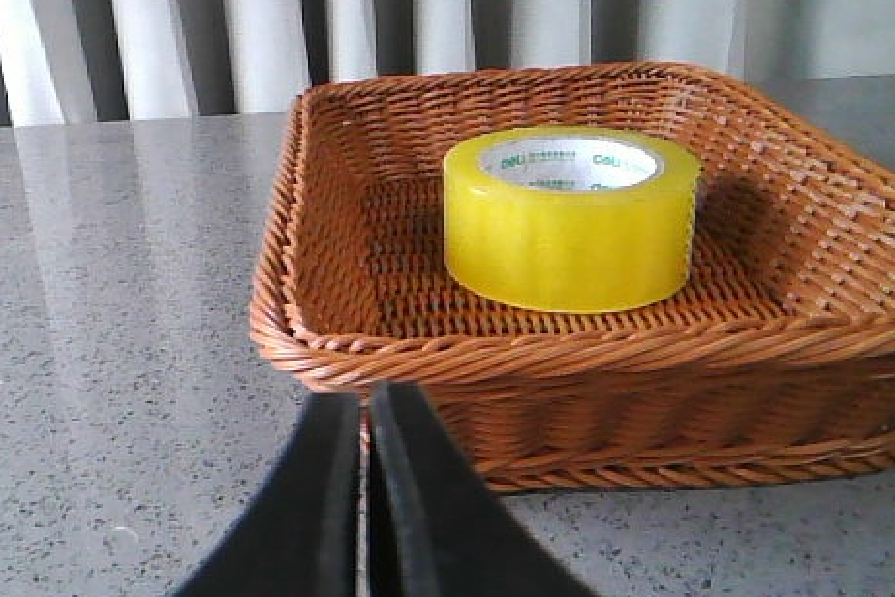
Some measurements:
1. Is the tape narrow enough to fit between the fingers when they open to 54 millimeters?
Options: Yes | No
No
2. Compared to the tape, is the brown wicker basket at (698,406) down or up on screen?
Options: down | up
down
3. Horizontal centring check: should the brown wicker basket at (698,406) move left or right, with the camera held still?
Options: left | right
left
